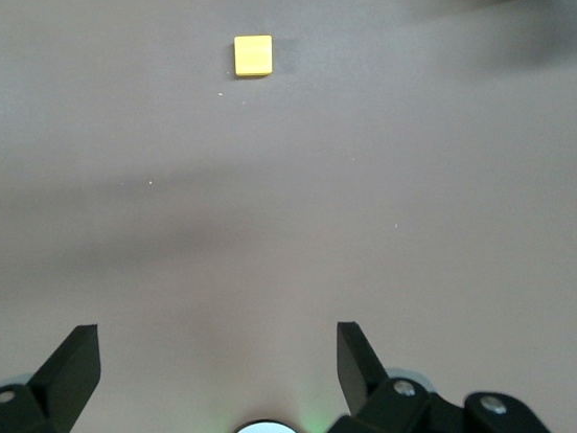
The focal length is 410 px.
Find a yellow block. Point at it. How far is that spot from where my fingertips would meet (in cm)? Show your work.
Where the fingertips would meet: at (218, 331), depth ≈ 16.4 cm
Yellow block: at (253, 48), depth ≈ 54.4 cm
Ahead = object depth − fingertip depth = 54.4 − 16.4 = 38.0 cm
Right of the fingertips ≈ 2.2 cm
Down from the fingertips ≈ -24.1 cm
Total distance = √(ahead² + right² + down²) = √(38.0² + 2.2² + (-24.1)²) = 45.1 cm
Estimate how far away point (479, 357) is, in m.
0.683
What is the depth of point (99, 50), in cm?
59.1
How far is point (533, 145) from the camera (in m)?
0.611
